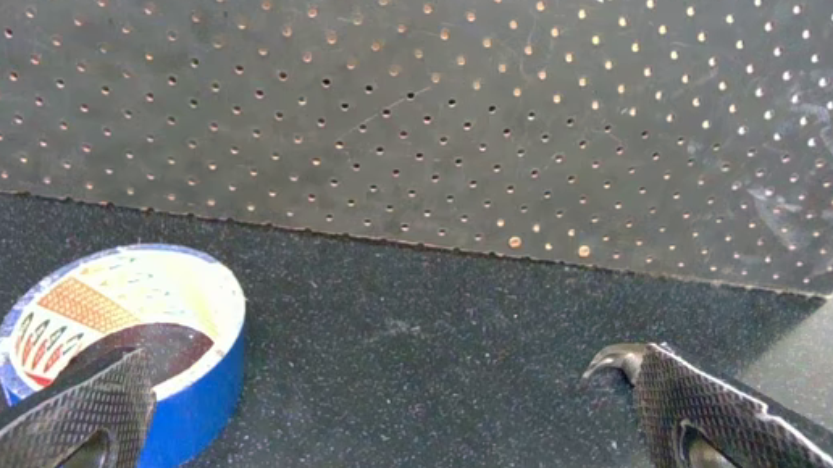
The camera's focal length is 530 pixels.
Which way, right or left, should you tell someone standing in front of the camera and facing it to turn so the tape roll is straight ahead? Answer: right
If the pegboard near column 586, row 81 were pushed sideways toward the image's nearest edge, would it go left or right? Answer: right
